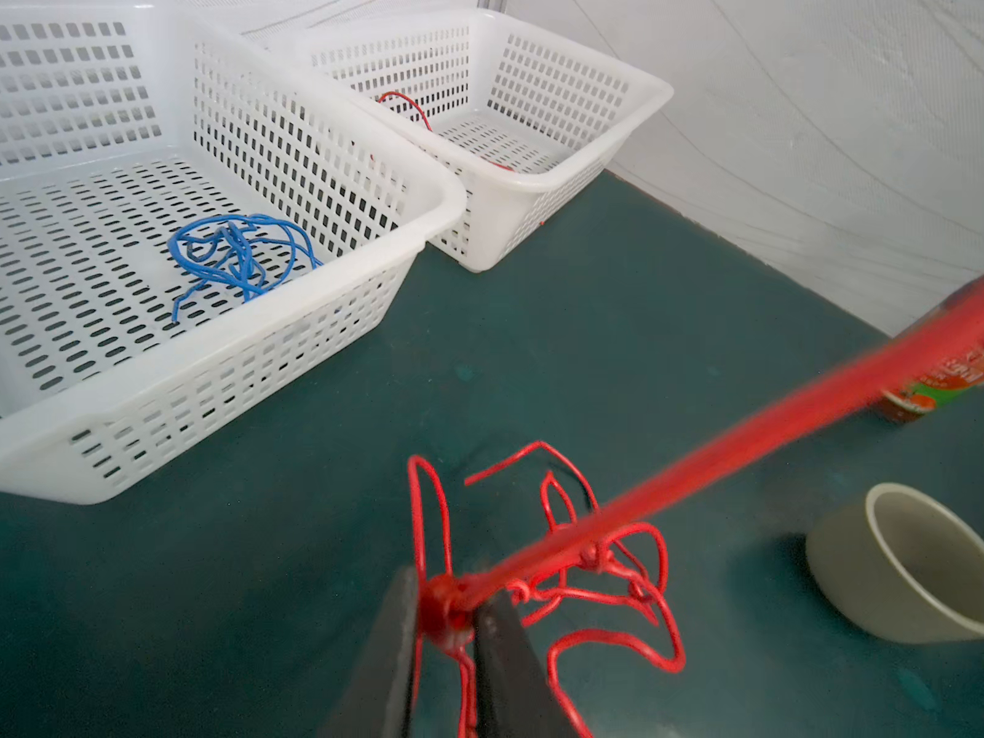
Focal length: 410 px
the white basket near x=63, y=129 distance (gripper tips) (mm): 433
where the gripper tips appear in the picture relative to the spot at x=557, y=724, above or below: above
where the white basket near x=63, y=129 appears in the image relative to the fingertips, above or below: above
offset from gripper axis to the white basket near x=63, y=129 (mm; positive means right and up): [-294, 89]
